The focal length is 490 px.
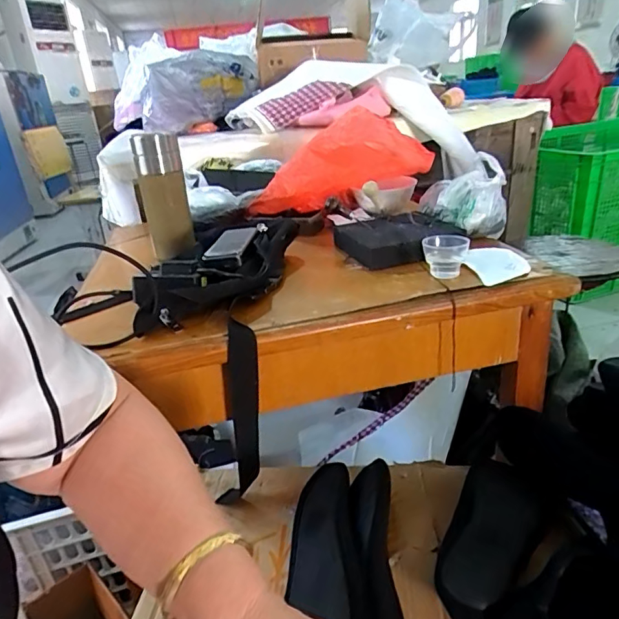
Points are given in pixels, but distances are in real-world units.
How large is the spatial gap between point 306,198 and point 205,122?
597 millimetres

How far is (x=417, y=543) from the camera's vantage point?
57.7cm

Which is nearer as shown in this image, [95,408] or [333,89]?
[95,408]

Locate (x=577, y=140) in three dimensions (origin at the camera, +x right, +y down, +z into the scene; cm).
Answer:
(116.5, -73.5, 211.9)

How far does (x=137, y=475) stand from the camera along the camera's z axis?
1.018ft

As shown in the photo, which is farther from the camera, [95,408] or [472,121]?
[472,121]

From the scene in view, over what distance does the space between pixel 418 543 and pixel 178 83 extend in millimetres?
1207

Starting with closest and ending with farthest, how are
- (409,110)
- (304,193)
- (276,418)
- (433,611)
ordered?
(433,611) < (304,193) < (409,110) < (276,418)

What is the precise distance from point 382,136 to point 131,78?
1297mm

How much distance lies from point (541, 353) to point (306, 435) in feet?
2.19

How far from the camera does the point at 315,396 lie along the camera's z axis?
0.60 m

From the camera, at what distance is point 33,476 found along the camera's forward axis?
1.034 feet

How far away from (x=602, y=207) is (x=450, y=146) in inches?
33.43

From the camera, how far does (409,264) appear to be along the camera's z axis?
0.64 meters

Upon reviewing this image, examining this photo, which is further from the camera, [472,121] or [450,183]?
[472,121]

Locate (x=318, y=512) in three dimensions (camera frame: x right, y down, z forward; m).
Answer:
(0.010, 0.232, 0.557)

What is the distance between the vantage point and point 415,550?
0.56 meters

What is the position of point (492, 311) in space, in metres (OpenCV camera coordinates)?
(0.216, 0.003, 0.577)

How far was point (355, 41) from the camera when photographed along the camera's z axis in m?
1.42

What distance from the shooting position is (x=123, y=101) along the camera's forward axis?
1.72m

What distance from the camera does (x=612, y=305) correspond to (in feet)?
5.45

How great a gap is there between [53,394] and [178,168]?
1.767ft

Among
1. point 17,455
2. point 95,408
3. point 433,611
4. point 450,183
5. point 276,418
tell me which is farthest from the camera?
point 276,418
